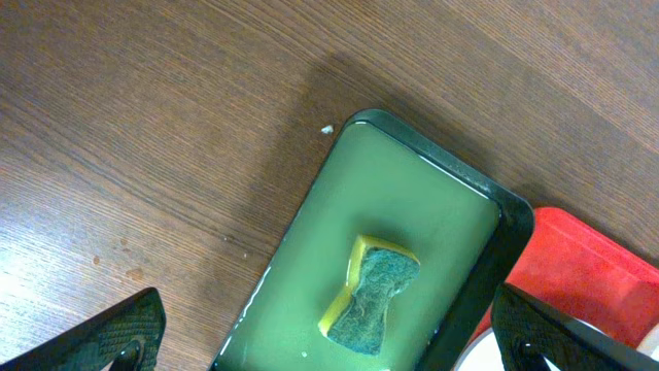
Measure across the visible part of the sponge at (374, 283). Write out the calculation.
Real span ≈ 9.4 cm
Edge pixels: (347, 346), (392, 244)
Apparent span = sqrt((392 - 347)^2 + (346 - 244)^2) = 111 px
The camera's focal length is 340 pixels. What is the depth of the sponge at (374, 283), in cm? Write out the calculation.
Distance = focal length * real span / apparent span = 340 * 9.4 / 111 = 28.8 cm
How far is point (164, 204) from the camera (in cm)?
27.0
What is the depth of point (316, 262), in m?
0.294
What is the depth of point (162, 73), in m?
0.259
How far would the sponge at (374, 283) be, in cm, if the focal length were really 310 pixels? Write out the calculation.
Distance = focal length * real span / apparent span = 310 * 9.4 / 111 = 26.3 cm
